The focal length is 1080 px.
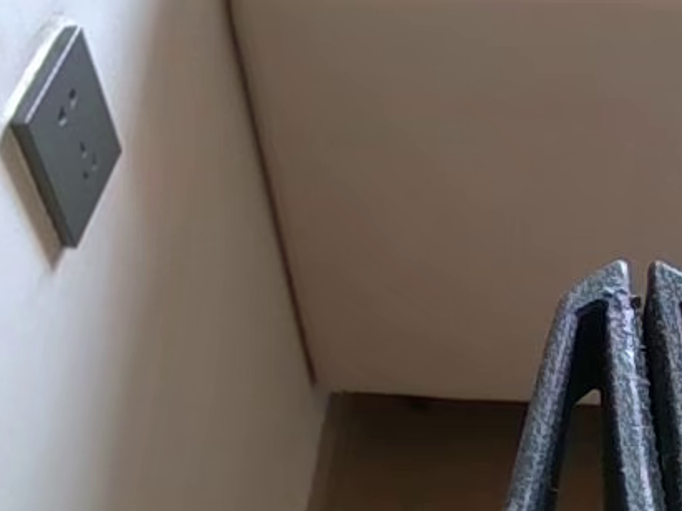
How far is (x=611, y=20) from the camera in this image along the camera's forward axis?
821 mm

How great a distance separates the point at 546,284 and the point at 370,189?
19.4 cm

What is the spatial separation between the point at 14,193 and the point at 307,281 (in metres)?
0.543

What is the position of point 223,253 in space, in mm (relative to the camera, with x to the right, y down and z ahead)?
(-89, 1, 888)

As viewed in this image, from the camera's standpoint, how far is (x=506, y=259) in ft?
3.346

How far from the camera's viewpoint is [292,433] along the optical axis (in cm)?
113.4

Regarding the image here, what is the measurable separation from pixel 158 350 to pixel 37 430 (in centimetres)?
17.0

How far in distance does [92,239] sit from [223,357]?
0.266m

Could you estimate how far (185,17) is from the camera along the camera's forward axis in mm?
791

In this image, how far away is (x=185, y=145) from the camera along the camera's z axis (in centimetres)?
79.6

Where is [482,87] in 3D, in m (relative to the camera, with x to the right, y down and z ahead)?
(0.115, -0.134, 0.884)

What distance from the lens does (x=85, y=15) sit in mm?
635

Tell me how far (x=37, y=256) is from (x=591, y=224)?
0.540 metres

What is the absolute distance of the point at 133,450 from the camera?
2.340ft

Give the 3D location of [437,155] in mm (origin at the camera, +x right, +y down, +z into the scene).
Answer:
(84, -84, 944)

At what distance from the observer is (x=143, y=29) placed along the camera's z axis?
2.350 feet

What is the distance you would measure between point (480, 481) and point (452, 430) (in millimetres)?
84

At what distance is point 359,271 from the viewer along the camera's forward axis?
3.491ft
